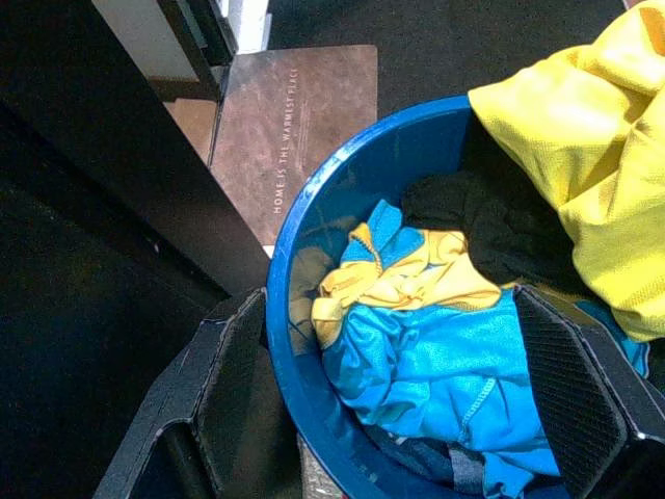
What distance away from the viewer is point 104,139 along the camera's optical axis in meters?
0.237

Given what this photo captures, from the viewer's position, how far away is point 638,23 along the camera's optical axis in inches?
11.40

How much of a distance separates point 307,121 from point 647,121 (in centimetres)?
79.8

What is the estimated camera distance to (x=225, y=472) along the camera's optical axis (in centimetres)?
8.2

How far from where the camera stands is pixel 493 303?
1.117 feet

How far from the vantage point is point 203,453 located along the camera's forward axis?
7.2 centimetres

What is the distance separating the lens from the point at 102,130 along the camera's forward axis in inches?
9.26

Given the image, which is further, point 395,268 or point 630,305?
point 395,268

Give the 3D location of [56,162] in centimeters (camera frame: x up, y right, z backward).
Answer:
(4.4, -13.6, -20.6)

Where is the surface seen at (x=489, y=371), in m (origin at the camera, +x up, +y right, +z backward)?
(-0.092, 0.120, -0.330)

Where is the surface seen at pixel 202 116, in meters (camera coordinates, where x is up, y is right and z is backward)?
(0.327, -0.321, -1.017)

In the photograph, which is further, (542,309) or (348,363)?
(348,363)

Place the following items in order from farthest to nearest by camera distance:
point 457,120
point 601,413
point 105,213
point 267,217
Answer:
point 267,217 > point 457,120 > point 105,213 > point 601,413

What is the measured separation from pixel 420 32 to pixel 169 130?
0.907 m

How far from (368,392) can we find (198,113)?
0.878 m

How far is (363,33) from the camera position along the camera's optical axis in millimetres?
1053

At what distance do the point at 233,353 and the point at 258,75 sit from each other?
1072 mm

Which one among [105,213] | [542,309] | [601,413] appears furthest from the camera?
[105,213]

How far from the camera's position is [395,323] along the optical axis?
0.354 metres

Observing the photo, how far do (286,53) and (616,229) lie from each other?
3.229ft

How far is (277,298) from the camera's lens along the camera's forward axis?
26.9cm

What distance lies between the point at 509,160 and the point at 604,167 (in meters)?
0.084

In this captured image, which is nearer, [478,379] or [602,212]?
[602,212]
